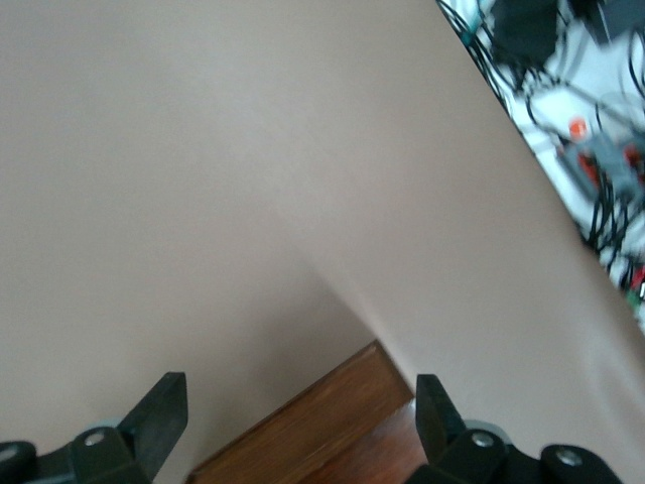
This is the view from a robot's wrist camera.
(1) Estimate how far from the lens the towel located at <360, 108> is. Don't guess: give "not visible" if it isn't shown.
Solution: not visible
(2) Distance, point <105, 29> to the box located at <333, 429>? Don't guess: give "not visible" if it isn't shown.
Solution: Roughly 0.615 m.
